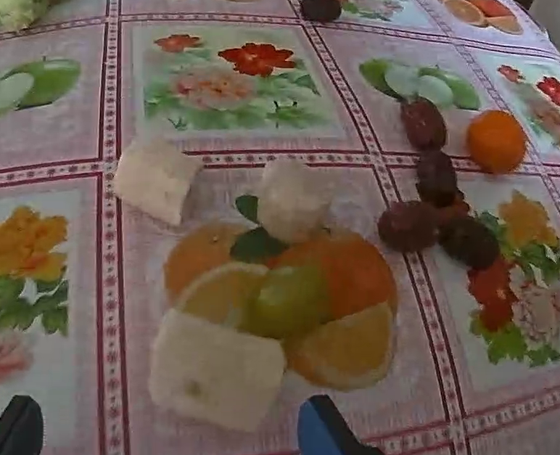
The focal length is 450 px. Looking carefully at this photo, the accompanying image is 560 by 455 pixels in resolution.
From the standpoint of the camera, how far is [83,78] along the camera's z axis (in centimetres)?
20.2

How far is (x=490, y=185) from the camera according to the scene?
219mm

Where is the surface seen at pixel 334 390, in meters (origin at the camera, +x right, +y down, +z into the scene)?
(0.020, 0.054, 0.144)

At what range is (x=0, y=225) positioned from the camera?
0.489ft

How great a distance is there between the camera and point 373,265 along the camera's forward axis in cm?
17.4

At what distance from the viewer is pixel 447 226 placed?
0.180 meters

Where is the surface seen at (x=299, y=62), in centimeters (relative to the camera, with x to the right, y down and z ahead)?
(1.4, -9.2, 24.0)

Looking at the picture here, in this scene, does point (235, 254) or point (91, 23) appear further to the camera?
point (91, 23)

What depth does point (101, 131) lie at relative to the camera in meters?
0.183

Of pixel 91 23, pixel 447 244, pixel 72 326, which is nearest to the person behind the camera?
pixel 72 326

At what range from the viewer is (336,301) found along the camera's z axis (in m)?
0.162

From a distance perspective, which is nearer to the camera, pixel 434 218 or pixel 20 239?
pixel 20 239

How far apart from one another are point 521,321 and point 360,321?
0.273 ft

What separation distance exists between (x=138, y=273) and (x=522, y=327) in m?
0.164

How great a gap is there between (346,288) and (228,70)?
12.8cm

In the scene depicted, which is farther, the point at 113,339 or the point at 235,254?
the point at 235,254

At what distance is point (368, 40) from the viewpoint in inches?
10.75

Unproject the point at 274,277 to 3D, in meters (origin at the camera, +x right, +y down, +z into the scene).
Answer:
(-0.002, 0.016, 0.143)

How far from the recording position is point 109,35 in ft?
0.744

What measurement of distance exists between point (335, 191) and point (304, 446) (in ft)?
0.368

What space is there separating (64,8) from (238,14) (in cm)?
11.1

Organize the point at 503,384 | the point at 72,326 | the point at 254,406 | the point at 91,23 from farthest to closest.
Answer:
the point at 91,23
the point at 503,384
the point at 72,326
the point at 254,406
